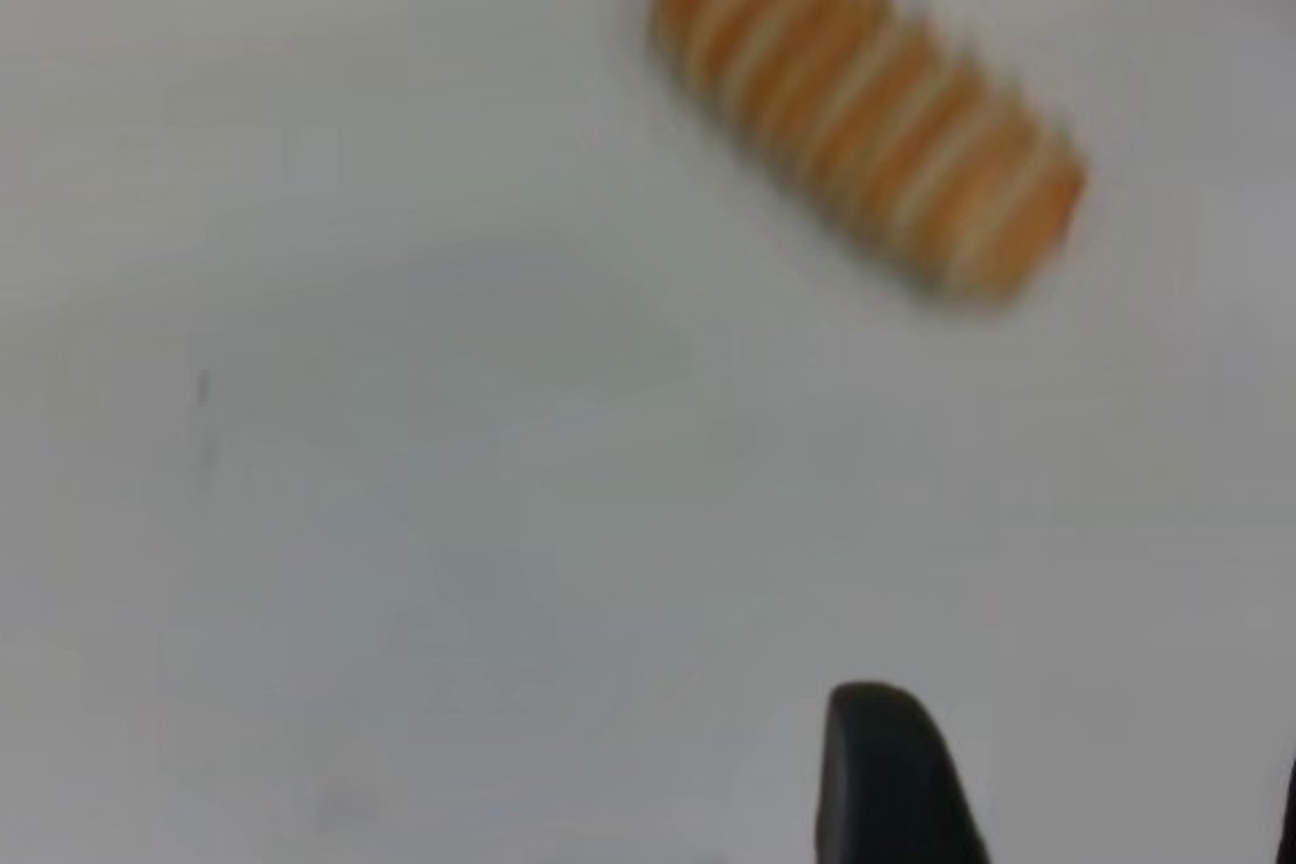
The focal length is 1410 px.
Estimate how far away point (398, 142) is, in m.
0.438
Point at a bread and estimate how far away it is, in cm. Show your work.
Position in the image: (872, 105)
Opposite edges: (797, 191), (929, 19)
Span in pixels = √((929 - 797)² + (191 - 19)²) = 217 px
Actual span ≈ 6.0 cm
Distance from the camera = focal length × actual span / span in pixels = 1410 × 6.0 / 217 = 39.0 cm
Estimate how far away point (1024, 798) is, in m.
0.366
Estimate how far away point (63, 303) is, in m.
0.420
